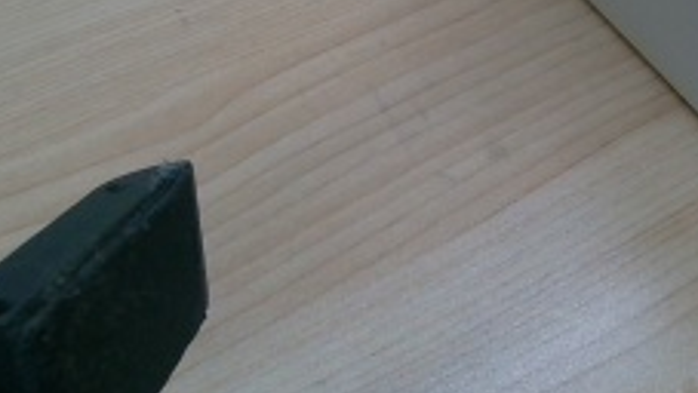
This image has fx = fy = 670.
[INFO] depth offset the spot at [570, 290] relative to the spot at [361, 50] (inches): -2
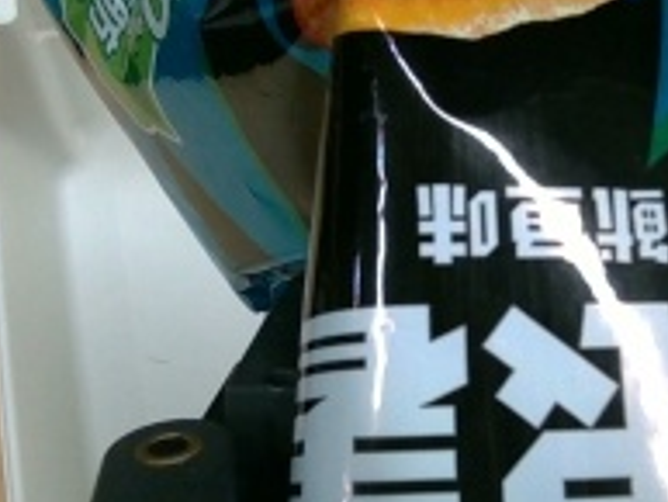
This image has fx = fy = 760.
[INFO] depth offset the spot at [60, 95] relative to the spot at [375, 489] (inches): 9
